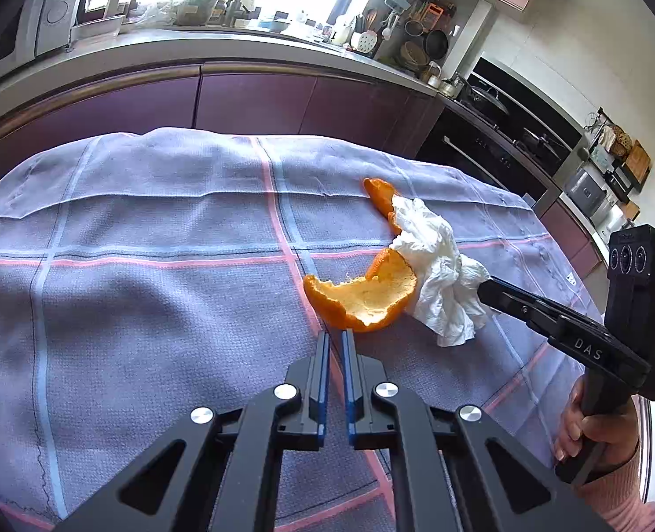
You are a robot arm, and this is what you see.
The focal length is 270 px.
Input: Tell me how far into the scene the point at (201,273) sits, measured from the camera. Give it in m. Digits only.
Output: 0.143
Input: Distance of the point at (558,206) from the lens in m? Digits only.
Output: 1.059
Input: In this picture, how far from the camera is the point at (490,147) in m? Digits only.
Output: 1.202
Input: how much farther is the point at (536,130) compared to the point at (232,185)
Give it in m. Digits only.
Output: 0.959
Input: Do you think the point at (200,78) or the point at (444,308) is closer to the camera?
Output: point at (444,308)
